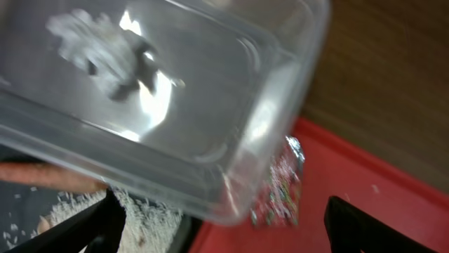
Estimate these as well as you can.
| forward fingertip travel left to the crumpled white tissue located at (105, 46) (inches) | 7.6 |
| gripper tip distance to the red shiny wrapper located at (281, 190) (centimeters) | 18.5 |
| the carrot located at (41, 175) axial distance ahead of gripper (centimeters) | 11.0 |
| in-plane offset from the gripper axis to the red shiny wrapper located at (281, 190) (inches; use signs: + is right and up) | [2.6, -4.3] |
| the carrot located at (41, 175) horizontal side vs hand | left |
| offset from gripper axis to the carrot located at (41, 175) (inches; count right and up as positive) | [-7.2, -2.8] |
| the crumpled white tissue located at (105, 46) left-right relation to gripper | left |
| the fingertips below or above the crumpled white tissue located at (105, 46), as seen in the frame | below |
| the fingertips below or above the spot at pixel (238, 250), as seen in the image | above |
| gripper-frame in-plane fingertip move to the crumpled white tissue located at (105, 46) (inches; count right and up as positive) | [-5.2, 1.7] |
